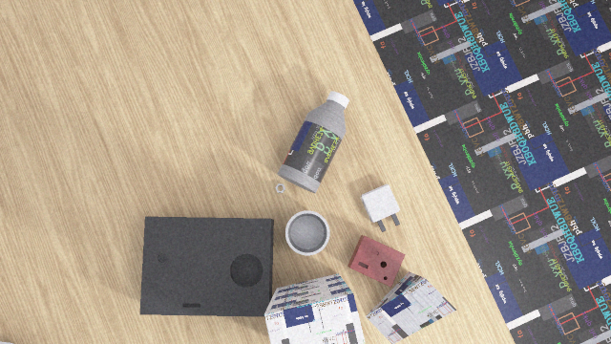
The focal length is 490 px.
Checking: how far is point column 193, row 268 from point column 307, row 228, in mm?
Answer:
169
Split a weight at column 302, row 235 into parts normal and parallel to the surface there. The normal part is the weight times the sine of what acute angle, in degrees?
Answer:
90
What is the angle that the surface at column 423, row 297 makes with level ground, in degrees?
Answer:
47
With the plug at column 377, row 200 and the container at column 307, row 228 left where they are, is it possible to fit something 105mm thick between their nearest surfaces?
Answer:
No.
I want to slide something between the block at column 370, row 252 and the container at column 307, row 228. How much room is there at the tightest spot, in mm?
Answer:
44
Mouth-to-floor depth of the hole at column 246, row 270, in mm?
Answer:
14
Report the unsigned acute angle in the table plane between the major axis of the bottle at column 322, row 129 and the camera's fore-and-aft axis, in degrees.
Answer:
26
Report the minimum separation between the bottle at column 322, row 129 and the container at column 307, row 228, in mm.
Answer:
28
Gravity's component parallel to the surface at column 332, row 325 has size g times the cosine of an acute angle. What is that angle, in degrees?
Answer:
90
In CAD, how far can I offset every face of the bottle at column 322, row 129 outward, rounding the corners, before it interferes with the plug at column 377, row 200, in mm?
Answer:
61
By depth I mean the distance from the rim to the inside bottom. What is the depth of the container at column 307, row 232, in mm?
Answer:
80
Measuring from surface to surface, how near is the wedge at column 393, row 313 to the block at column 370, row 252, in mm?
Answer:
10
